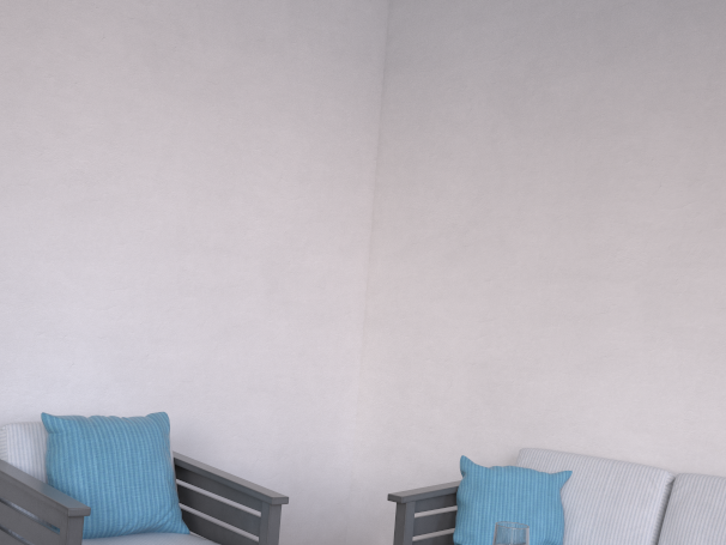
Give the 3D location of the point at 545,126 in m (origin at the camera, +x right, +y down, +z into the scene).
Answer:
(0.78, -0.62, 4.52)

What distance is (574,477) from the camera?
3997 millimetres

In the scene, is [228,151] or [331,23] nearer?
[228,151]

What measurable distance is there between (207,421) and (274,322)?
1.78ft

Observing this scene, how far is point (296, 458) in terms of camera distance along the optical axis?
4.84 metres

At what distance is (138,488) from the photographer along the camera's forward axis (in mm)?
3618

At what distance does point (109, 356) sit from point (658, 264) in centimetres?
215

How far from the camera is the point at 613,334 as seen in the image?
4.20 meters

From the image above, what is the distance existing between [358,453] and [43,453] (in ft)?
5.95

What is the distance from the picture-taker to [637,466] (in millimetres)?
3872

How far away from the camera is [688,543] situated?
359 centimetres

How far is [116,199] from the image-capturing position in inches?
162

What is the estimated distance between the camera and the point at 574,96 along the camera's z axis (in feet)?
14.5

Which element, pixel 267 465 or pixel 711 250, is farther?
pixel 267 465

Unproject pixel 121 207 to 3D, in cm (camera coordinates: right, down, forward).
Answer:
(-94, -25, 414)

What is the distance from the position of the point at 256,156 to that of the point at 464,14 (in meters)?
1.18

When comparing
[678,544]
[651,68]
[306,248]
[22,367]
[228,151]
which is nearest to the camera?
[678,544]

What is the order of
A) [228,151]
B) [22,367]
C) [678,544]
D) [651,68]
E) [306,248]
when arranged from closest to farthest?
[678,544]
[22,367]
[651,68]
[228,151]
[306,248]

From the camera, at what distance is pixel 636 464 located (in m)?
3.89

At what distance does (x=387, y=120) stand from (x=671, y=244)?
64.9 inches

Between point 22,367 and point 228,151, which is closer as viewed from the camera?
point 22,367

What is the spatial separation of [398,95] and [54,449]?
2.45 metres

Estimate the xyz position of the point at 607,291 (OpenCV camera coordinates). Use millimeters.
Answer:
(977, 76, 4236)
